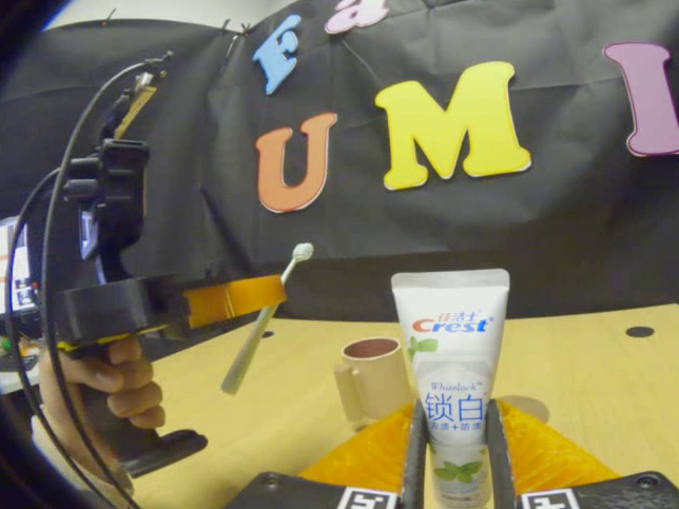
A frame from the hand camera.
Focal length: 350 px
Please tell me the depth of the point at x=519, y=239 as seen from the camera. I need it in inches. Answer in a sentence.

From the viewpoint of this photo, the point at x=519, y=239 is 24.9 in away.

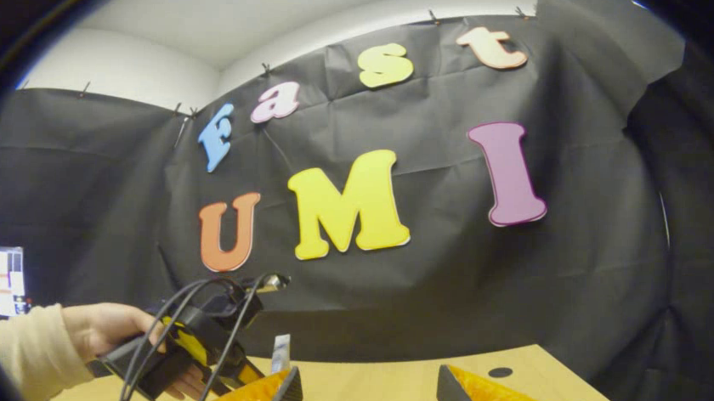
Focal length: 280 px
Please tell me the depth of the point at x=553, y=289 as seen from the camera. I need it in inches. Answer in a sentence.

From the viewpoint of this photo, the point at x=553, y=289 is 19.7 in away.

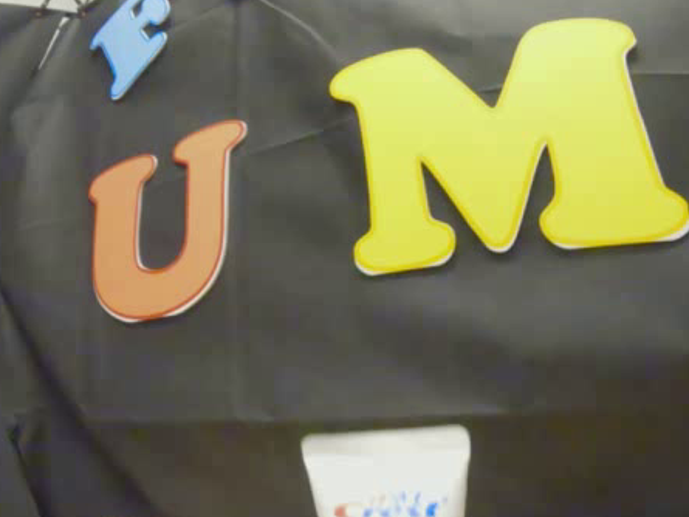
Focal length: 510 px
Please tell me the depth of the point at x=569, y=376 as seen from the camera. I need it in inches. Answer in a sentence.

From the viewpoint of this photo, the point at x=569, y=376 is 17.0 in away.

